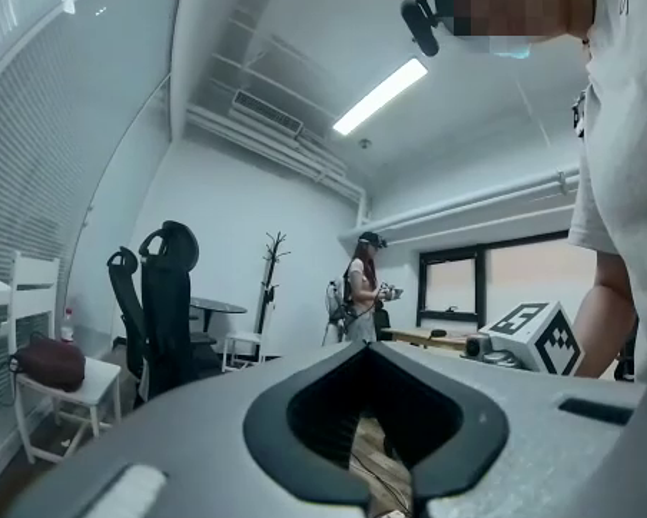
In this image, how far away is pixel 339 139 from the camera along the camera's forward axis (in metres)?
3.009

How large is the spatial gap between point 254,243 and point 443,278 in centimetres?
257.3

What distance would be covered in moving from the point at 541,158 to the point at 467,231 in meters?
1.179

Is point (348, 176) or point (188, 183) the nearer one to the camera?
point (188, 183)

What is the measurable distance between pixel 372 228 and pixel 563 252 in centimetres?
236.6

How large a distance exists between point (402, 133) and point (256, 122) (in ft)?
6.407

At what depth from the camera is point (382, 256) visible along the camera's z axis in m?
3.436

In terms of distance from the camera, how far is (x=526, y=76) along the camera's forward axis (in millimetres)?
1172

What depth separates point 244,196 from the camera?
9.210ft

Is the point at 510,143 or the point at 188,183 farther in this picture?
the point at 188,183

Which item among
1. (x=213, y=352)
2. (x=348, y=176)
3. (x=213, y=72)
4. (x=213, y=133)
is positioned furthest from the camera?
(x=348, y=176)

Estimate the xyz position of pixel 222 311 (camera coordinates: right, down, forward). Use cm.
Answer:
(-94.2, 48.9, 200.5)

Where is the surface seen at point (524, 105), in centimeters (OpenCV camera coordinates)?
(226.7, -178.7, 146.1)

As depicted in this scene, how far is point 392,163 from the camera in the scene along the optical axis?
10.692 ft

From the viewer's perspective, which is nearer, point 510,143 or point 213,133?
point 510,143

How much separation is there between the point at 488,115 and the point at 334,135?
2.181 m

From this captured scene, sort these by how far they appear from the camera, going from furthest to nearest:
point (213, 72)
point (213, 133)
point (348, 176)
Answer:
point (348, 176)
point (213, 133)
point (213, 72)

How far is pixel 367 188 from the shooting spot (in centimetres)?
362.6

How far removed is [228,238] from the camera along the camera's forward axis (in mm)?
2667

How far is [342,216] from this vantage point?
12.100ft

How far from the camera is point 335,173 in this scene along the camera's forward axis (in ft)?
10.187

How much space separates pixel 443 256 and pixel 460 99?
2078 millimetres

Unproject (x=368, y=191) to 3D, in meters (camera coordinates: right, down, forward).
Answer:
(0.775, -1.206, 3.655)
